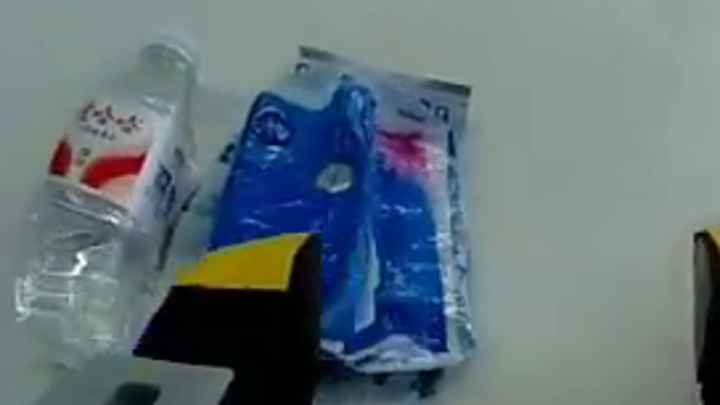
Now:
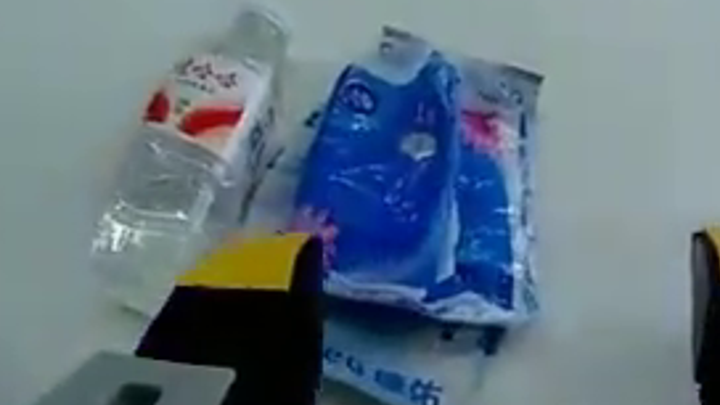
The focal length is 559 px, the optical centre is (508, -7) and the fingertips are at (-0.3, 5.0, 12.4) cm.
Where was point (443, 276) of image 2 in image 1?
[363, 324]
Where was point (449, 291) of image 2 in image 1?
[373, 337]
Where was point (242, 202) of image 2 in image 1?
[159, 249]
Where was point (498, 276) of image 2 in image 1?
[429, 314]
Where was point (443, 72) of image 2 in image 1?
[356, 96]
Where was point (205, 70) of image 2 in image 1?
[105, 115]
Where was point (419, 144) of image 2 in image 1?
[335, 176]
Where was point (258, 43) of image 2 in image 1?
[162, 79]
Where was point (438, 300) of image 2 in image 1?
[360, 350]
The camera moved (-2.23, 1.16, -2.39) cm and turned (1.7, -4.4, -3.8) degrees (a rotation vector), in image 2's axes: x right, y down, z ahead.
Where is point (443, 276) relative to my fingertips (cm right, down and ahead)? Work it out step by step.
Match in image 1: (363, 324)
Lens distortion: too large to triangulate
Estimated depth ≈ 19.4 cm
Right of the camera ≈ -2.5 cm
Down from the camera ≈ 10.9 cm
Offset = (right, down, depth) - fingertips = (-2.5, 10.9, 19.4) - (-0.3, 5.0, 12.4) = (-2.2, 5.9, 7.0) cm
Would closing now pinch that exact spot? no
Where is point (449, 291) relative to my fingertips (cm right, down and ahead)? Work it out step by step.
Match in image 1: (373, 337)
Lens distortion: too large to triangulate
Estimated depth ≈ 19.9 cm
Right of the camera ≈ -2.3 cm
Down from the camera ≈ 11.9 cm
Offset = (right, down, depth) - fingertips = (-2.3, 11.9, 19.9) - (-0.3, 5.0, 12.4) = (-2.0, 6.9, 7.5) cm
Would closing now pinch that exact spot? no
